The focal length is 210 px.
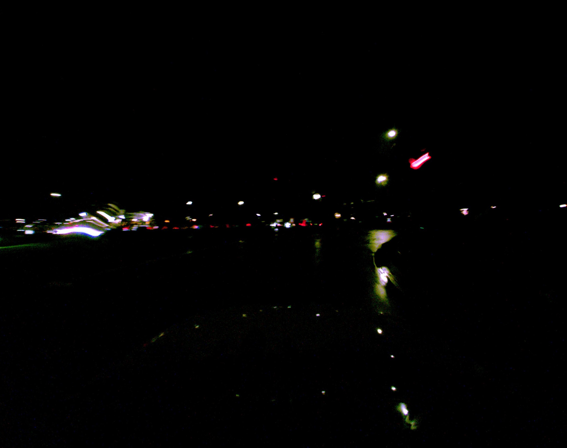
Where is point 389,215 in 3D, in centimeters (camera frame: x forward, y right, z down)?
(4550, 2180, -158)

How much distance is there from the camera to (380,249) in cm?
982

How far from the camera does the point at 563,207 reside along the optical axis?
7512 millimetres

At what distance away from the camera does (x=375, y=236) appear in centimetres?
1812

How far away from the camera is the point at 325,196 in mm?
45425

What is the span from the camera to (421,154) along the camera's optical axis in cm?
496

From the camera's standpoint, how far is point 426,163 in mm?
4818

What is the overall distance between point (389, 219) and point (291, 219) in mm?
20860

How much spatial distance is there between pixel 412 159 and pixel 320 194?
134 feet

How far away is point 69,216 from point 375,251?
156 ft

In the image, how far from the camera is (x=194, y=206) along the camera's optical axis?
89.5 ft

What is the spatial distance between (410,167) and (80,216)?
4899 centimetres

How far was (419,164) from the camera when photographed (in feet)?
16.3

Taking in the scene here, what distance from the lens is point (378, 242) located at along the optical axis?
1445 centimetres

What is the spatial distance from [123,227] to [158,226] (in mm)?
8655

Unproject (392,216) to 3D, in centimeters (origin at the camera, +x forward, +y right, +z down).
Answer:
(4525, 2242, -127)

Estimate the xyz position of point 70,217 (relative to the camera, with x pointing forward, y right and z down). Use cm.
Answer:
(3517, -3602, -79)
